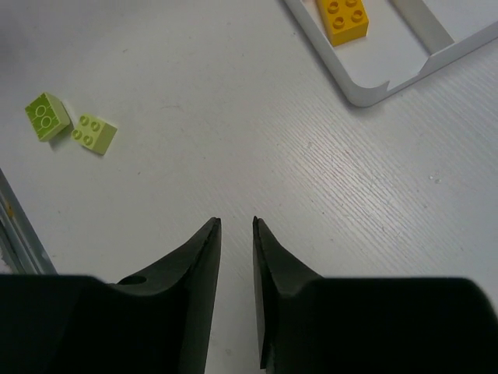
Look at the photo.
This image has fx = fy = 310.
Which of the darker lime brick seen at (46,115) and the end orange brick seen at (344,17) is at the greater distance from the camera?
the darker lime brick
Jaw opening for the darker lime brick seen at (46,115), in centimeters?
4 centimeters
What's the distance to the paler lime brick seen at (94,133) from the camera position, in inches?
12 inches
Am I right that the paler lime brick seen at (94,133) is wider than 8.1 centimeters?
no
